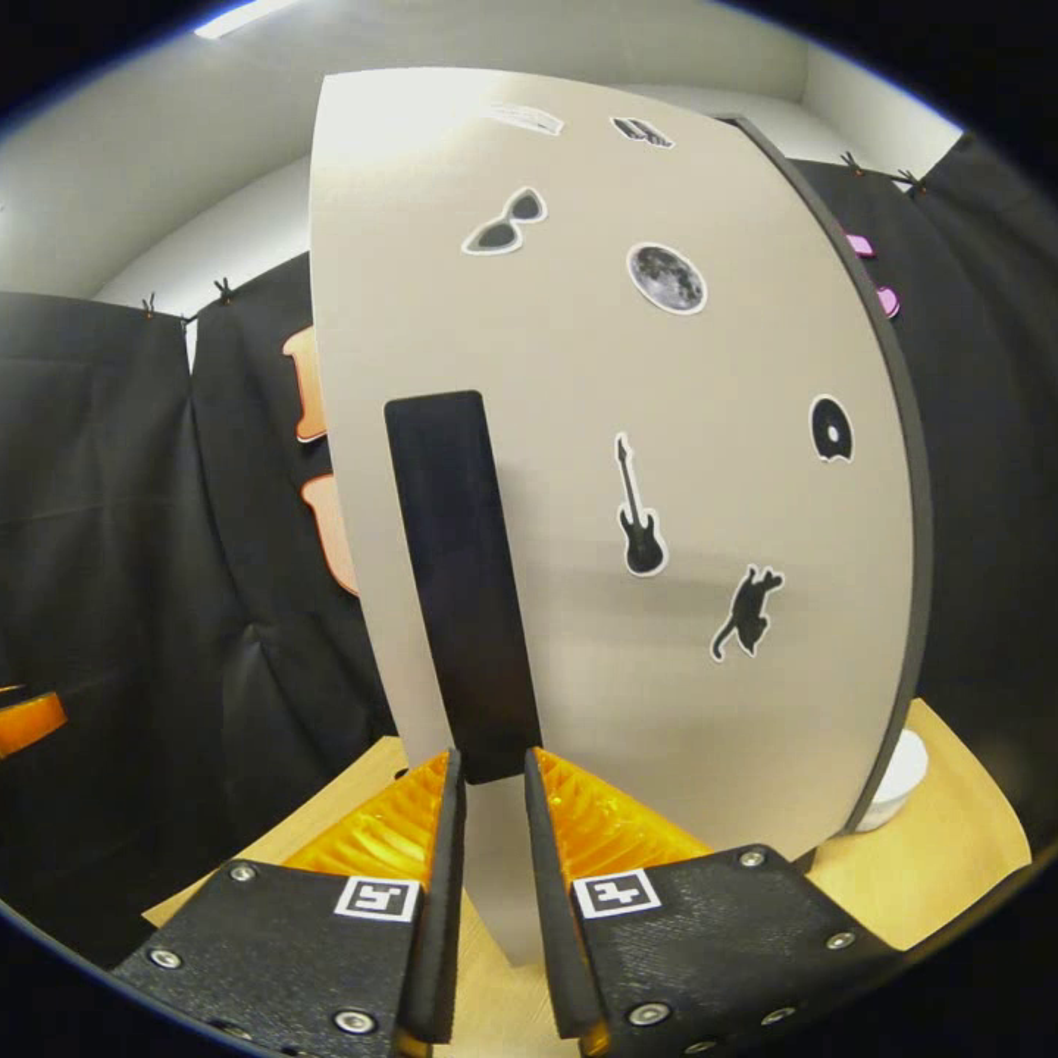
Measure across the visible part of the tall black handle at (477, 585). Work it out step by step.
Real span ≈ 2.6 cm
Opposite edges: (419, 596), (513, 579)
Apparent span = √((513 - 419)² + (596 - 579)²) = 96 px
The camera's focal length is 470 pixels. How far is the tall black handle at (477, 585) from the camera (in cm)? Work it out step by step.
Depth = focal length · real span / apparent span = 470 · 2.6 / 96 = 12.7 cm
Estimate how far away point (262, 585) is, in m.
0.526
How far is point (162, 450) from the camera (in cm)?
49.2
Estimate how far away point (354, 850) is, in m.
0.076
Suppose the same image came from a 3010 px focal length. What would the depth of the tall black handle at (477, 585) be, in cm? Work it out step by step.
Depth = focal length · real span / apparent span = 3010 · 2.6 / 96 = 81.5 cm
